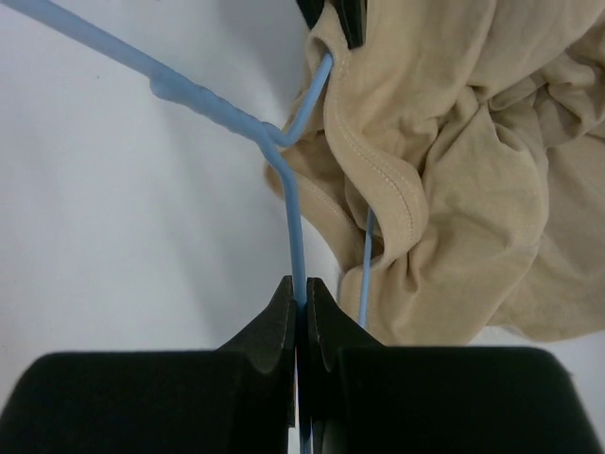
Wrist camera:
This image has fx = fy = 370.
Q: So how far away from us is the point at x=559, y=121 in this picture in centimetres?
A: ~22.5 cm.
Q: distance from camera to the point at x=361, y=283 in centimetres?
A: ~22.8 cm.
Q: Taking 30 cm as the threshold, is the point at x=490, y=168 beyond it from the camera? Answer yes or no.
A: No.
Q: quick q: the point at x=115, y=295 under 15 cm from the cam? Answer yes or no.
A: No.
